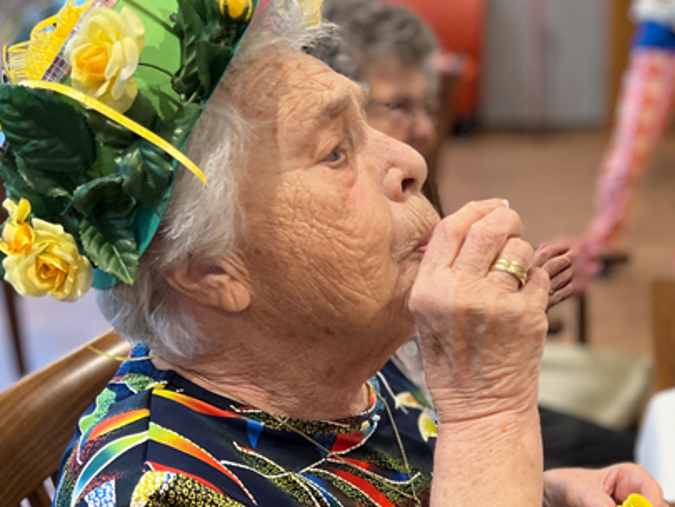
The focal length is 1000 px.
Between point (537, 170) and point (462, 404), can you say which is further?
point (537, 170)

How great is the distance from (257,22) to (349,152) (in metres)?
0.14

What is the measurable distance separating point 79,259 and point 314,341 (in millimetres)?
205

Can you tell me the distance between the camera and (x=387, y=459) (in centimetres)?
97

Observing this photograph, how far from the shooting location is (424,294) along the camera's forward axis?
0.77m

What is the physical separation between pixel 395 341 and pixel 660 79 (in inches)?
121

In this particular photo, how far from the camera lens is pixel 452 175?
6.46 meters

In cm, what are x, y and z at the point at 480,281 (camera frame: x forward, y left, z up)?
(76, -11, -2)

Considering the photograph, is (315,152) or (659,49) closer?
(315,152)

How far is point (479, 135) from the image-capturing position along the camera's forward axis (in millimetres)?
7774

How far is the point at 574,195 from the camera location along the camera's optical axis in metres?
5.80

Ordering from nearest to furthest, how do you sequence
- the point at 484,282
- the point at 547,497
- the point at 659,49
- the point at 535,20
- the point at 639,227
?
the point at 484,282 < the point at 547,497 < the point at 659,49 < the point at 639,227 < the point at 535,20

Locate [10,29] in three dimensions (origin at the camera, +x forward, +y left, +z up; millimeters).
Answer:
(5250, 1559, 1079)

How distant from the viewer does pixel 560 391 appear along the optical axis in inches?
78.2

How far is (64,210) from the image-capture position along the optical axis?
84cm

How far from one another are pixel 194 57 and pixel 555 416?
1.07 m

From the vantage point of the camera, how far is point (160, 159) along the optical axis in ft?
2.66

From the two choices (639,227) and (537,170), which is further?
(537,170)

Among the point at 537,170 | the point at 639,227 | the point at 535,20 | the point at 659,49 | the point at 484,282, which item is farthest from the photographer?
the point at 535,20

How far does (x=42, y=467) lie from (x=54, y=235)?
0.32 meters

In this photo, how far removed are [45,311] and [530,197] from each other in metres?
2.76

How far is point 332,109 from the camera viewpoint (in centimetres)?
89

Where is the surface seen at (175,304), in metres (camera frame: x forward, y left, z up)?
(0.91, 0.14, -0.05)
